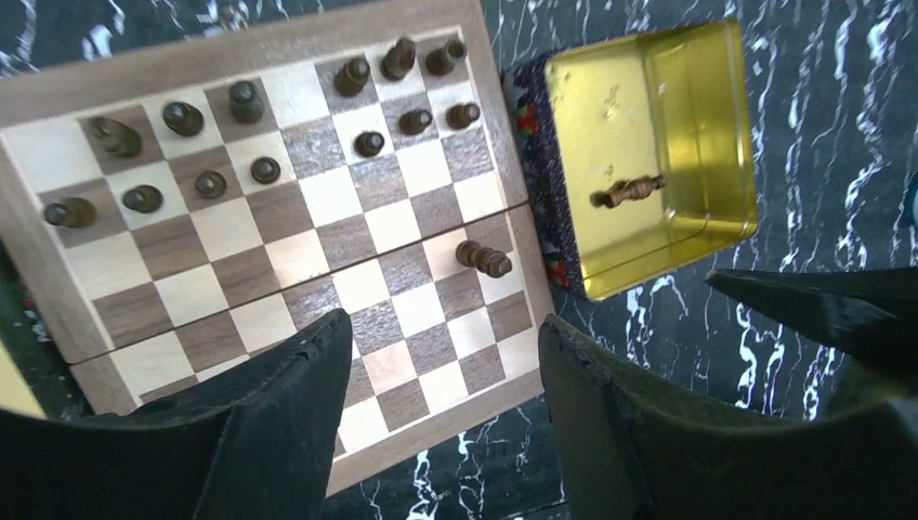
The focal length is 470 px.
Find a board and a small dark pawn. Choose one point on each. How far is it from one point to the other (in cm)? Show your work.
Board: at (176, 287), depth ≈ 26.0 cm
Small dark pawn: at (71, 213), depth ≈ 22.2 cm
Difference in the image plane ≈ 4.7 cm
Depth difference = 26.0 - 22.2 = 3.8 cm
Straight-line distance = sqrt(difference in the image plane^2 + depth difference^2) = sqrt(4.7^2 + 3.8^2) = 6.0 cm
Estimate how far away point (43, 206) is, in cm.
23.4
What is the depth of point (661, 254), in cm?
39.1
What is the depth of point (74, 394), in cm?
24.8
